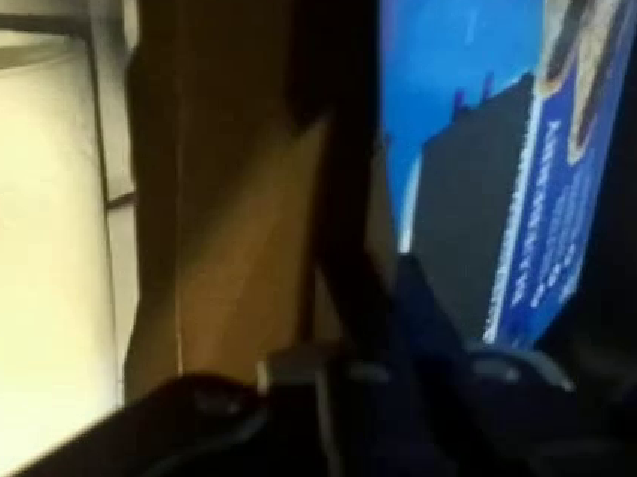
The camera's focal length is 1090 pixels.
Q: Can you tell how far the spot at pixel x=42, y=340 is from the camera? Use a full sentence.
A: The distance from the camera to the spot at pixel x=42, y=340 comes out to 26.5 centimeters.
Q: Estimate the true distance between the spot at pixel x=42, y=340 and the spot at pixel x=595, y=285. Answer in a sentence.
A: The straight-line distance between the spot at pixel x=42, y=340 and the spot at pixel x=595, y=285 is 20.2 centimeters.
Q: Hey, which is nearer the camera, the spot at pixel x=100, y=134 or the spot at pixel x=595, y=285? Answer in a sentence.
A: Out of the spot at pixel x=100, y=134 and the spot at pixel x=595, y=285, closest to the camera is the spot at pixel x=100, y=134.
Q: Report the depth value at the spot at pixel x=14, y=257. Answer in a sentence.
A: Relative to the camera, the spot at pixel x=14, y=257 sits at a depth of 24.9 centimeters.
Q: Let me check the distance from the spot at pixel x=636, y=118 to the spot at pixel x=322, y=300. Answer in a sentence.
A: The actual distance between the spot at pixel x=636, y=118 and the spot at pixel x=322, y=300 is close to 21.6 centimeters.
